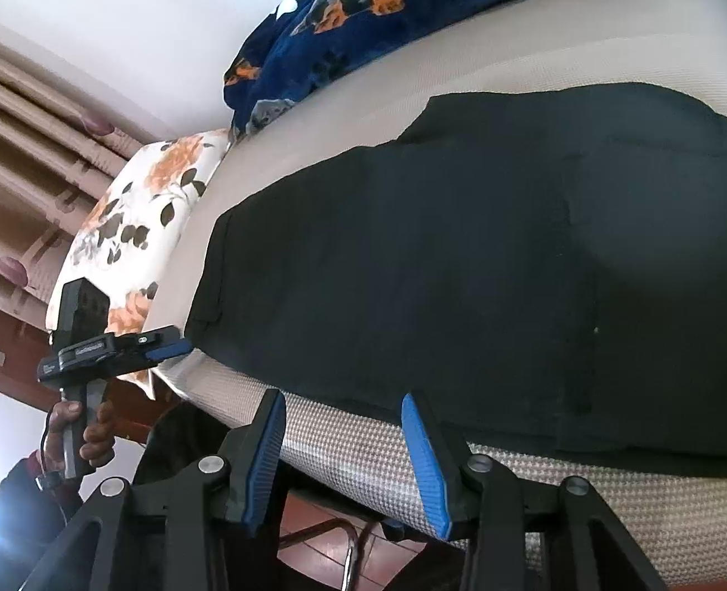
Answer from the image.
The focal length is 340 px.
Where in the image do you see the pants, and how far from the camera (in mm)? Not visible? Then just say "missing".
[454, 279], 167mm
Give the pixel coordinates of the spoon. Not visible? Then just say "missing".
missing
